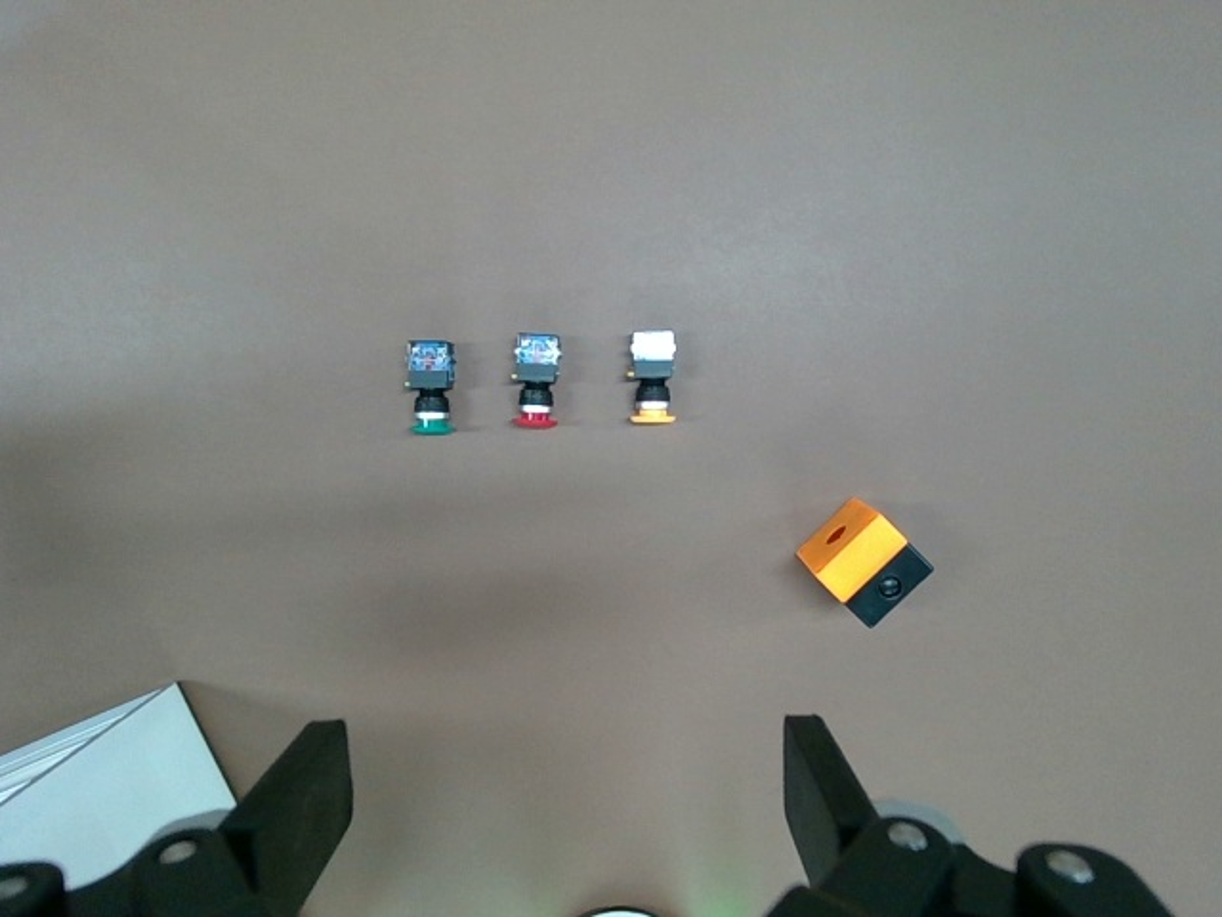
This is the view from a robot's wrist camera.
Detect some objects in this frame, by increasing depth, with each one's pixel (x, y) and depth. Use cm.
- orange and black block: [860, 556], 58.8 cm
- small toy robot figure: [652, 352], 61.8 cm
- small toy robot figure: [537, 356], 61.9 cm
- small toy robot figure: [430, 363], 62.0 cm

